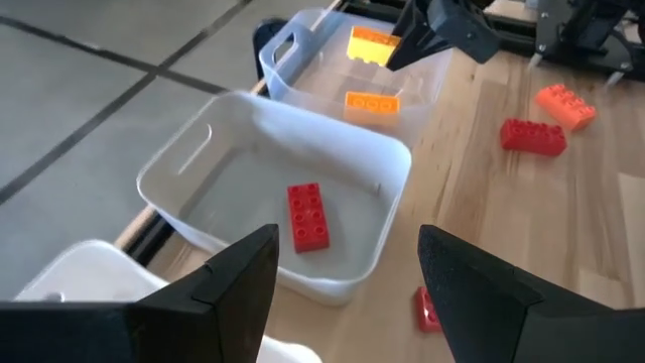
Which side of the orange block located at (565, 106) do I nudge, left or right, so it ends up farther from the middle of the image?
Left.
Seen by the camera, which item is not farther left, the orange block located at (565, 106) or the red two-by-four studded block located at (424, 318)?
The orange block.
